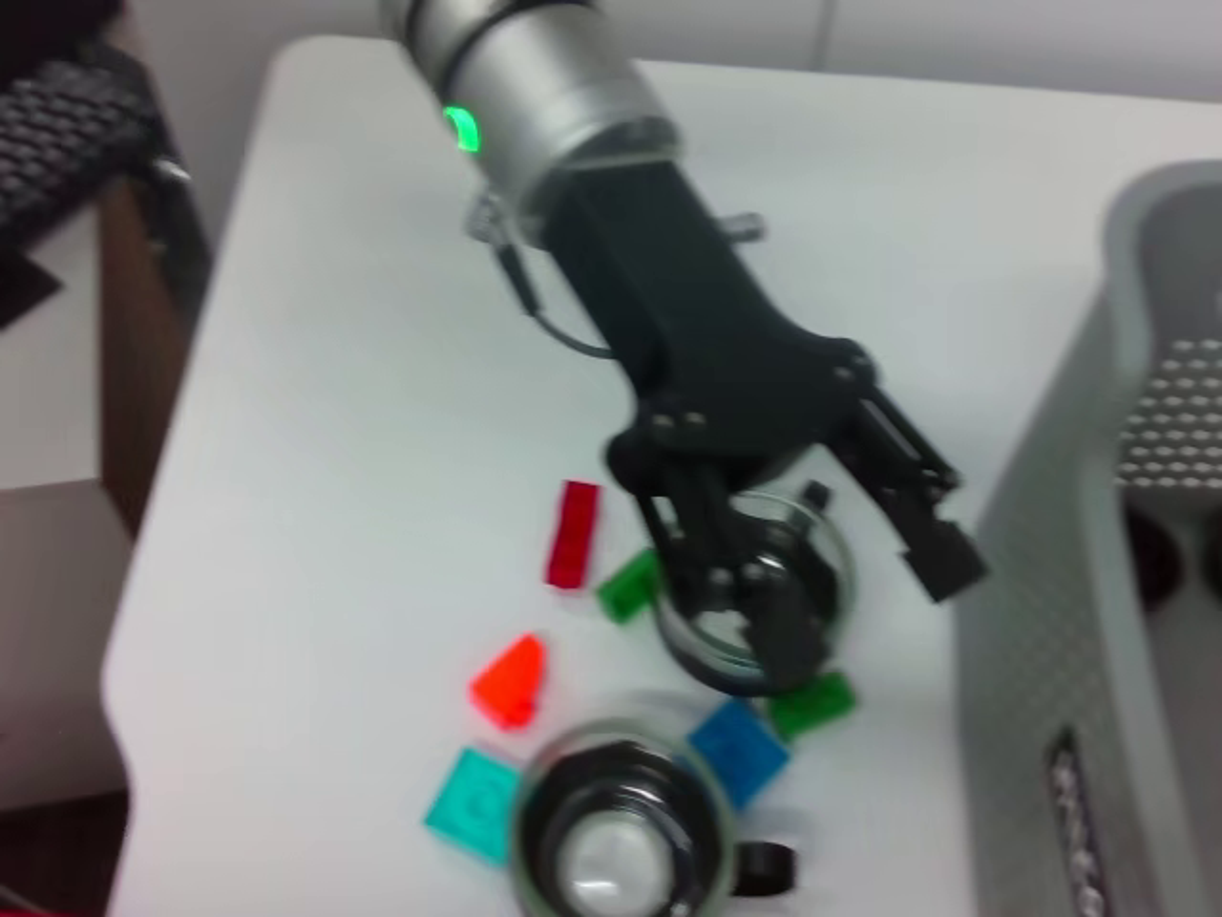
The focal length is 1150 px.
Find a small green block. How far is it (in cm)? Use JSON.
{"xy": [799, 711], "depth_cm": 44.4}
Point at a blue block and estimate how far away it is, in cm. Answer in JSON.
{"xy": [739, 749], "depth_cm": 43.0}
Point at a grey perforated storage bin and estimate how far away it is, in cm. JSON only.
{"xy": [1089, 698], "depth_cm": 31.8}
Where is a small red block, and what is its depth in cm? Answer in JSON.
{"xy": [579, 507], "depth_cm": 48.7}
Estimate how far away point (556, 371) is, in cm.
54.2
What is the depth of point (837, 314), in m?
0.569
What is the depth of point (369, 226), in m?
0.587
